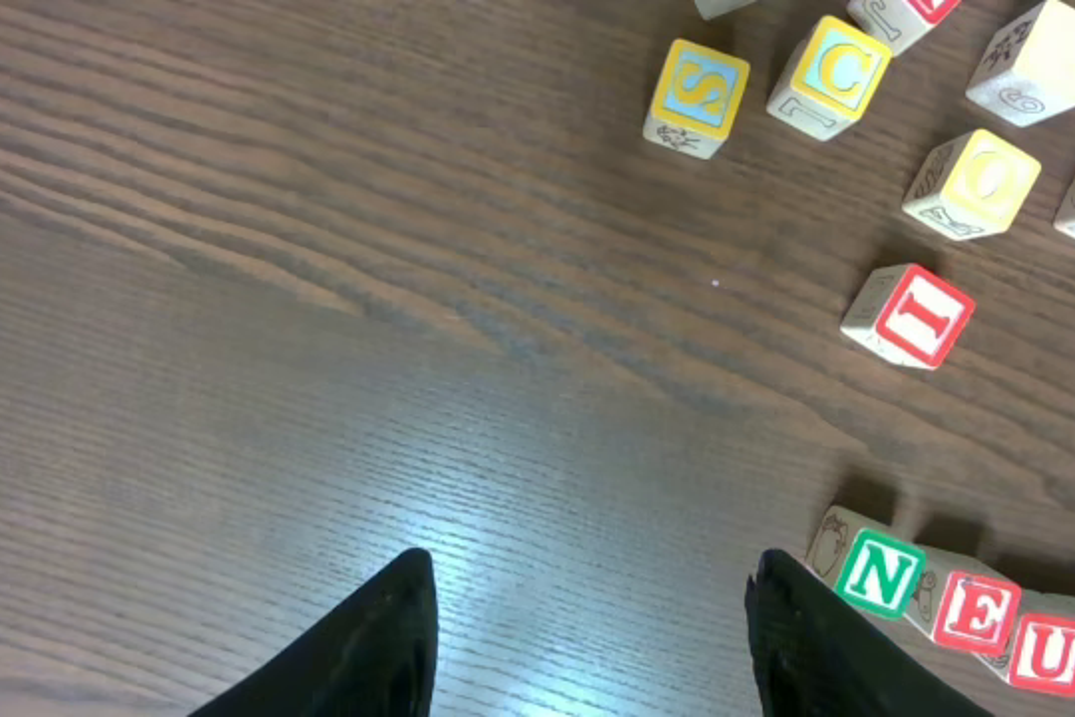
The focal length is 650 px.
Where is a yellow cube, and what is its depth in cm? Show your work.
Pixel: (970, 188)
Opposite edges: (926, 160), (1016, 211)
Span in pixels = sqrt((1016 - 926)^2 + (211 - 160)^2) = 103 px
Actual span: about 3.9 cm
Distance = focal length * actual span / span in pixels = 650 * 3.9 / 103 = 24.6 cm
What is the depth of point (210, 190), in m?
0.26
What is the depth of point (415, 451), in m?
0.27
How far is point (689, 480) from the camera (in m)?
0.27
